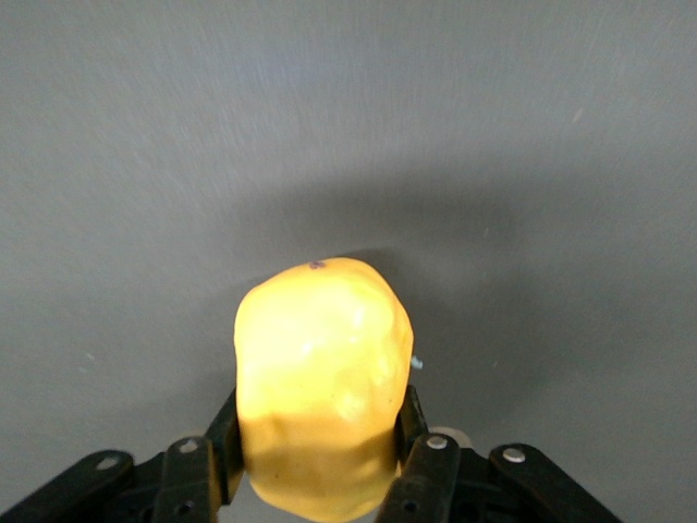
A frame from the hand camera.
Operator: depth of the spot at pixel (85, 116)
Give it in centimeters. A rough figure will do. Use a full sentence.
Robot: Looking through the camera, the spot at pixel (85, 116) is about 15 centimeters away.
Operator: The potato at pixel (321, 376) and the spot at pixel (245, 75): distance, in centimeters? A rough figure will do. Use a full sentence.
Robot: A straight line from the potato at pixel (321, 376) to the spot at pixel (245, 75) would be 10 centimeters long.
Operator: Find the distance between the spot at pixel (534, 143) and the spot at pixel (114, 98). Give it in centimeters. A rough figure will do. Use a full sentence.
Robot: The distance separating the spot at pixel (534, 143) and the spot at pixel (114, 98) is roughly 15 centimeters.
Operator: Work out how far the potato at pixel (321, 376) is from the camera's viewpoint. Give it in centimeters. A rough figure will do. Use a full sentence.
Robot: The camera sees the potato at pixel (321, 376) at a depth of 13 centimeters.
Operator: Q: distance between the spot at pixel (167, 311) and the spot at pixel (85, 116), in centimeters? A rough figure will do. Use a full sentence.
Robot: The straight-line distance between the spot at pixel (167, 311) and the spot at pixel (85, 116) is 7 centimeters.
